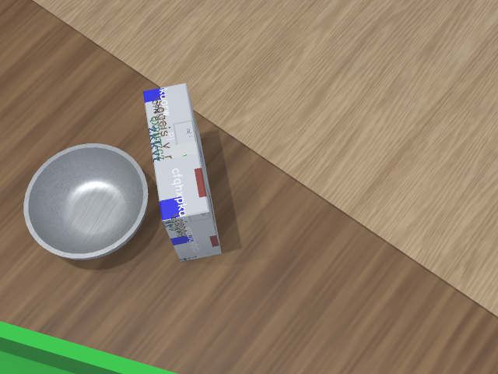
camera-to-spot at x=429, y=96 minus camera-to-box at x=180, y=173 in cm?

Compared with the box at x=180, y=173, the spot at x=429, y=96 is farther from the lens by 82.4 centimeters.

I'd like the distance from the camera to the spot at x=482, y=68. [cm]

From the lens, the spot at x=482, y=68 is about 125.4 centimeters away.

I need to know if the bowl at x=85, y=201 is closer than 37 centimeters to the camera. True or false?

False.

